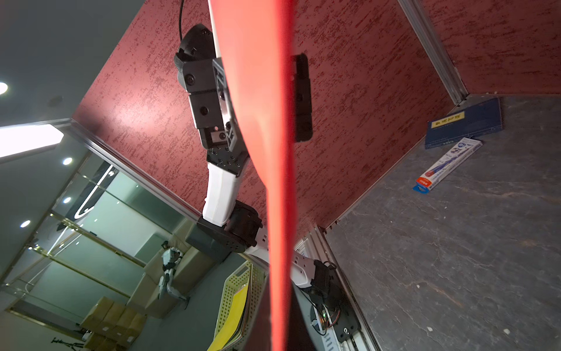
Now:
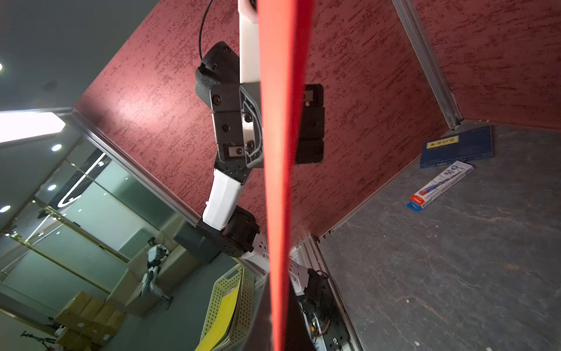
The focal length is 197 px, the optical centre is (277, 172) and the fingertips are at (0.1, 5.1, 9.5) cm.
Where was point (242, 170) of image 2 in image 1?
[236, 161]
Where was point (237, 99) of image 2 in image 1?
[212, 76]
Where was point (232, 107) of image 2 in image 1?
[208, 86]
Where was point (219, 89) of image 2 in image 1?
[191, 67]
